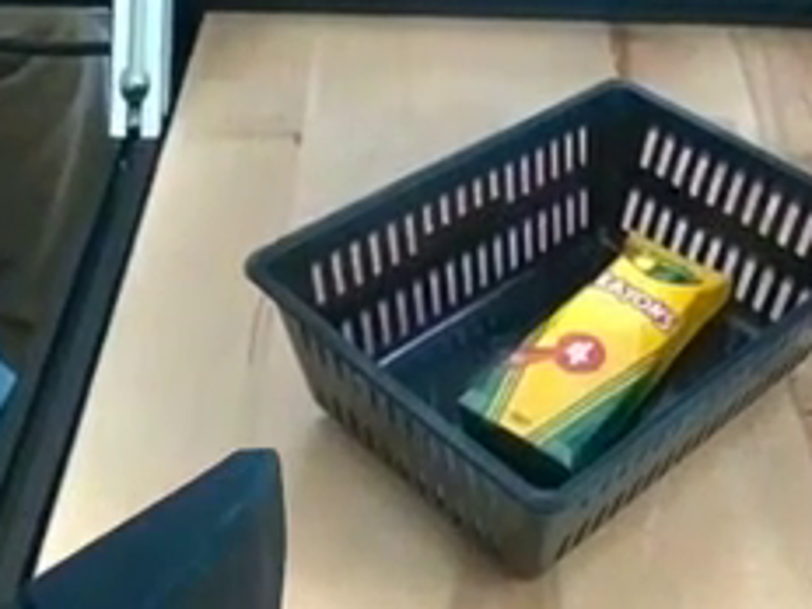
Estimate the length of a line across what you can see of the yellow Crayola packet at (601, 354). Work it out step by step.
Real size ≈ 3.7 cm
Edge pixels: (557, 310), (643, 396)
Size in the image = √((643 - 557)² + (396 - 310)²) = 122 px
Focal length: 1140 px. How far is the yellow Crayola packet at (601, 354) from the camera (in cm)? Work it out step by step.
Distance from the camera = focal length × real size / size in the image = 1140 × 3.7 / 122 = 34.6 cm
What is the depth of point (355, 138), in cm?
44.8
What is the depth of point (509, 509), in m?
0.268
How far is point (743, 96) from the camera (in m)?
0.490
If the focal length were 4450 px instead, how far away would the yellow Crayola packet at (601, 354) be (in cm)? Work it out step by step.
Distance from the camera = focal length × real size / size in the image = 4450 × 3.7 / 122 = 135.0 cm
